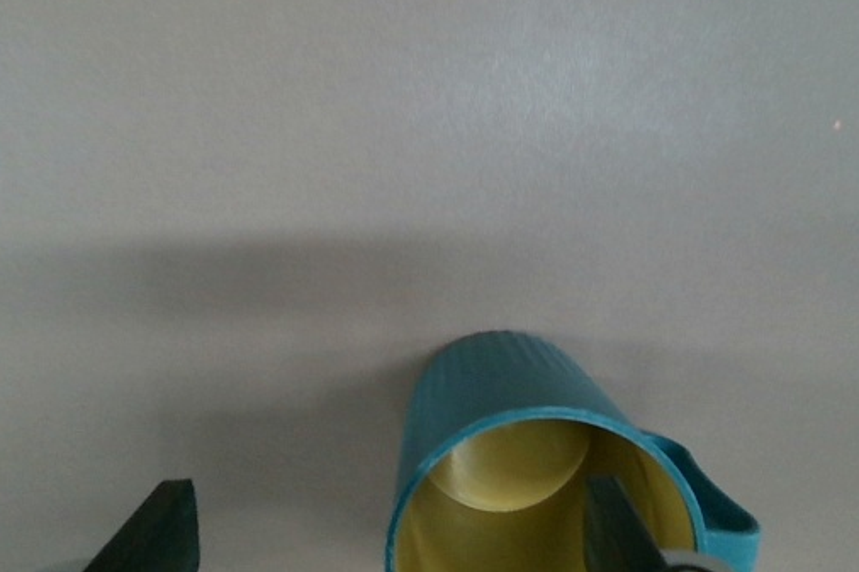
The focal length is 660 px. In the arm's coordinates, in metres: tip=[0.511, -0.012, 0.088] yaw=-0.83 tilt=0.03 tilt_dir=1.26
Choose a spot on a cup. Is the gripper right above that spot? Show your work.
Cup: at (540, 518)
Spot straight below the gripper: (392, 477)
Offset right in the image ≈ 0.050 m
Offset up in the image ≈ -0.047 m
Image right, in the arm's axes = (cos(yaw), sin(yaw)) = (cos(-0.83), sin(-0.83)) = (0.675, -0.738)
Image up, in the arm's axes = (-sin(yaw), cos(yaw)) = (0.738, 0.675)
Move = offset right × image right + offset up × image up = 0.050 × (0.675, -0.738) + (-0.047) × (0.738, 0.675) = (-0.001, -0.069) m
New position = tip + move = (0.511, -0.012) + (-0.001, -0.069) = (0.510, -0.081) m
Distance to move = √((-0.001)² + (-0.069)²) = 0.069 m
Lined up (within 0.02 m)? 0.069 ≥ 0.02, so no
